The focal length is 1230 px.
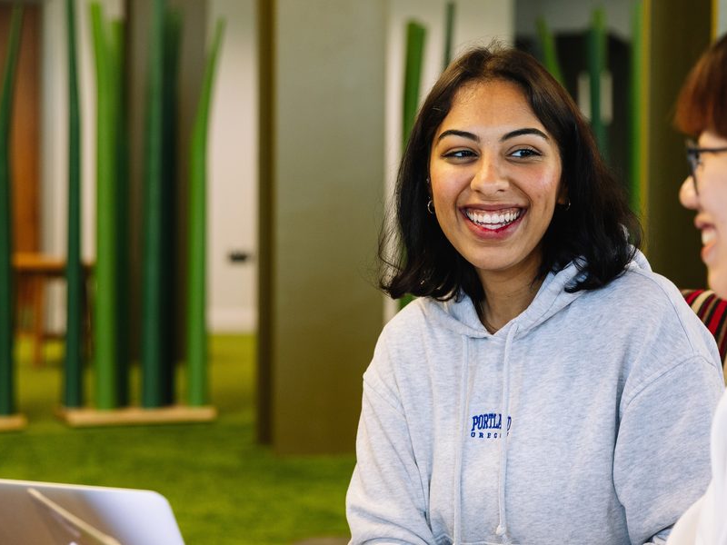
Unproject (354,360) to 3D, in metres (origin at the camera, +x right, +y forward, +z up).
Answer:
(-0.03, 4.26, -0.30)

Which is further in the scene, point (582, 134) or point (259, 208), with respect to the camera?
point (259, 208)

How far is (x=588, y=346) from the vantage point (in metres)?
1.51

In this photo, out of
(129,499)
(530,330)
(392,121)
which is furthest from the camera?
(392,121)

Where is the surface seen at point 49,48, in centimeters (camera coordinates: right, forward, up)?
(-222, 891, 159)

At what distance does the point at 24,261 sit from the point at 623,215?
5.86 meters

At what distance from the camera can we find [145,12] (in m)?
6.96

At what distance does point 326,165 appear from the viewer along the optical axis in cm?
416

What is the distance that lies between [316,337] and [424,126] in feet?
8.56

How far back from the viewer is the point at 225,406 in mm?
5525

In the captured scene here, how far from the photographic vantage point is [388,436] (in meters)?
1.59

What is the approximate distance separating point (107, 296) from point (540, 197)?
3481mm

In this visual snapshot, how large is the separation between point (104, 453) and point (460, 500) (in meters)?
3.07

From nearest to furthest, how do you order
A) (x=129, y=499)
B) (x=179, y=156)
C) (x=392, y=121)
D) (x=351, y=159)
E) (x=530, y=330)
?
1. (x=129, y=499)
2. (x=530, y=330)
3. (x=351, y=159)
4. (x=179, y=156)
5. (x=392, y=121)

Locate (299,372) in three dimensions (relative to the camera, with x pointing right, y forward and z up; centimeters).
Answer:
(-22, 426, -34)

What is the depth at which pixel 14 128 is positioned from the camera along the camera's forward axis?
8943 mm

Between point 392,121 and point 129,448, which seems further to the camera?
point 392,121

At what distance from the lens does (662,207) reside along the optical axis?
2.66 metres

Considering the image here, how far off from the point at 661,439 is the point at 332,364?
2.88 metres

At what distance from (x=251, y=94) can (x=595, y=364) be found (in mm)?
7665

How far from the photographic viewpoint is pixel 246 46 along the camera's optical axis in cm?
887

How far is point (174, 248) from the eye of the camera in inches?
196

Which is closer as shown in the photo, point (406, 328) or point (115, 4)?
point (406, 328)
